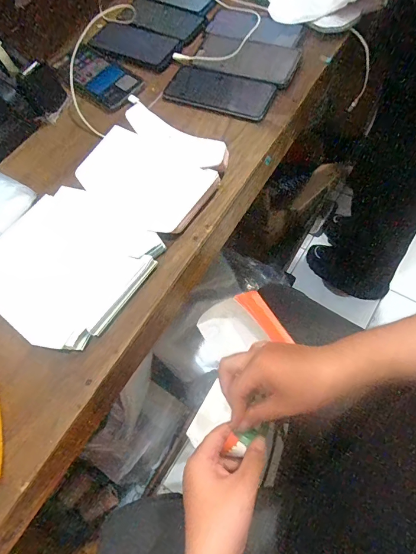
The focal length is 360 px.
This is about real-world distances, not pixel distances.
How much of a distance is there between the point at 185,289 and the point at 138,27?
0.516 meters

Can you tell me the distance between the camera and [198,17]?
0.609 meters

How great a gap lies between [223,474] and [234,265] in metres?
0.613

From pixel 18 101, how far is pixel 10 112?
0.068 ft

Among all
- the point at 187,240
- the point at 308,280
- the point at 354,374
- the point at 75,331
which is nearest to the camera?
the point at 354,374

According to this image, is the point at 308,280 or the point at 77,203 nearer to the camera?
the point at 77,203

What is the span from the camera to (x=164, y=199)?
18.00 inches

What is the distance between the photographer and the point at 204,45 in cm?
57.8

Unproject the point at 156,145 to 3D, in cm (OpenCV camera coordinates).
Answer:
(-7.1, -17.9, 48.6)

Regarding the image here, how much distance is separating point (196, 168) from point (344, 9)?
0.387m

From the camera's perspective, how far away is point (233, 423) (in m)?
0.363

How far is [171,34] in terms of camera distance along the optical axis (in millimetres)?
602

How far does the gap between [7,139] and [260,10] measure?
0.476 m

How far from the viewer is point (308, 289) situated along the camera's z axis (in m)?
1.233

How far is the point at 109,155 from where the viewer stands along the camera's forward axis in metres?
0.489

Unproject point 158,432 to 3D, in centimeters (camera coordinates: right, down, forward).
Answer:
(-11.5, 36.3, 83.3)

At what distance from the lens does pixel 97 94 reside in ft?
1.886

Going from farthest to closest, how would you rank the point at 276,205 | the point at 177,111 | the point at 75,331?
the point at 276,205 > the point at 177,111 > the point at 75,331

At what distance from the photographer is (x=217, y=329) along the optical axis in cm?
52.6

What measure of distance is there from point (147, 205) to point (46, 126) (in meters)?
0.239

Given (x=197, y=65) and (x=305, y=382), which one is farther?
(x=197, y=65)

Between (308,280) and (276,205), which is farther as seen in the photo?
(308,280)

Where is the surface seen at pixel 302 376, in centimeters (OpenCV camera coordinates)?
(9.1, 9.6, 34.2)
